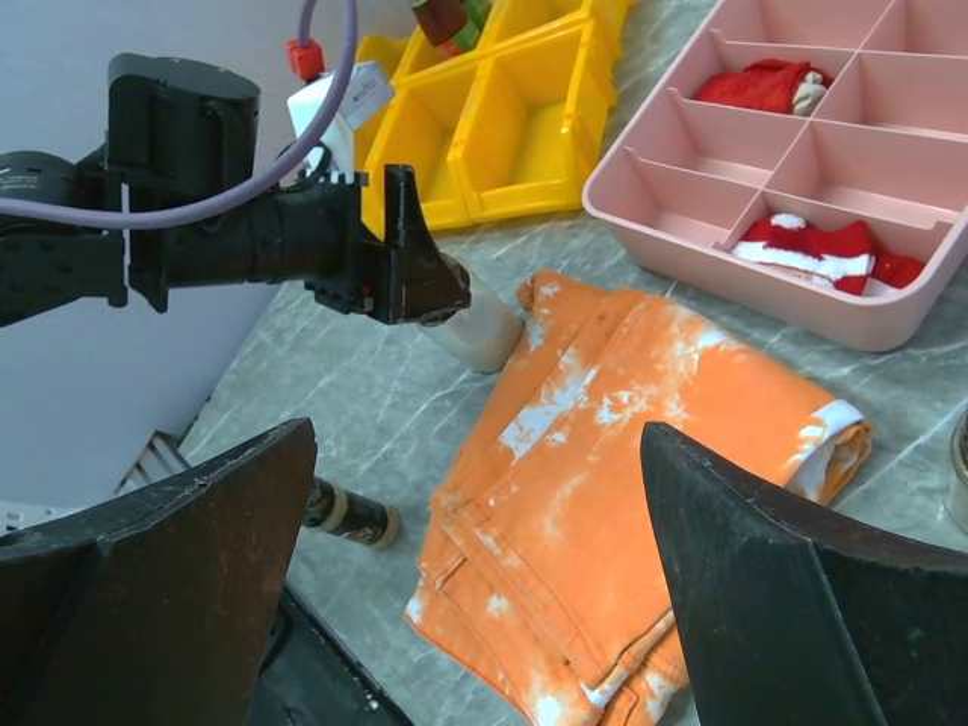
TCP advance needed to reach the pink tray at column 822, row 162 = 294 mm.
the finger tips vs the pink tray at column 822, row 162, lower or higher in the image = Lower.
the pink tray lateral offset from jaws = Right by 233 mm.
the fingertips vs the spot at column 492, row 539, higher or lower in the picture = Higher.
